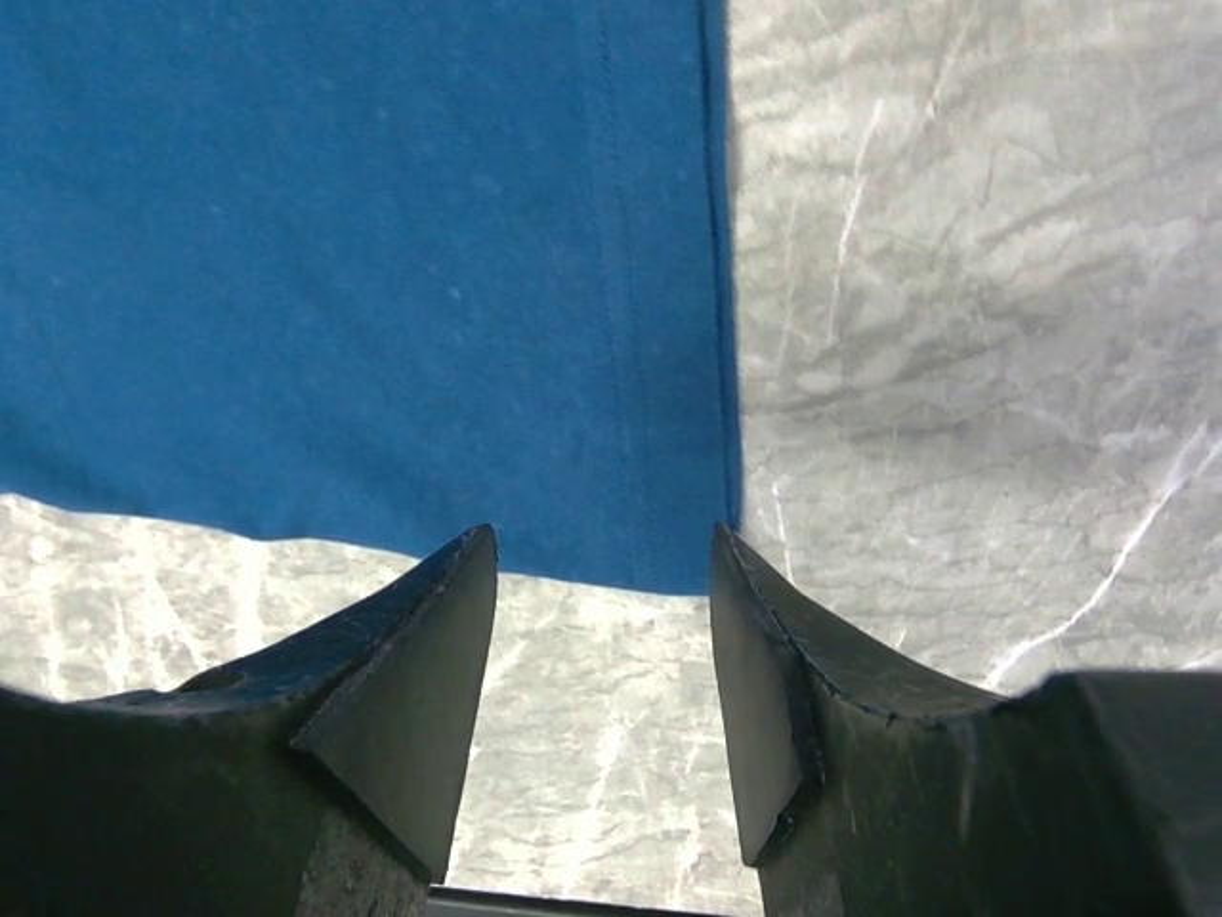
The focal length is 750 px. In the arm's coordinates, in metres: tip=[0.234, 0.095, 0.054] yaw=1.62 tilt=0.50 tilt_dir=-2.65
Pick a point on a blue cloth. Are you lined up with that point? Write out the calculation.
Blue cloth: at (367, 272)
Where the gripper would land: (647, 456)
Error right in the image: about -0.070 m
Error up in the image: about 0.044 m
Image right, in the arm's axes = (cos(yaw), sin(yaw)) = (cos(1.62), sin(1.62)) = (-0.049, 0.999)
Image up, in the arm's axes = (-sin(yaw), cos(yaw)) = (-0.999, -0.049)
Move = error right * image right + error up * image up = -0.070 * (-0.049, 0.999) + 0.044 * (-0.999, -0.049) = (-0.041, -0.072) m
Goal = tip + move = (0.234, 0.095) + (-0.041, -0.072) = (0.193, 0.023) m
Length of the move = sqrt((-0.041)^2 + (-0.072)^2) = 0.083 m
Lined up (within 0.02 m)? 0.083 >= 0.02, so no
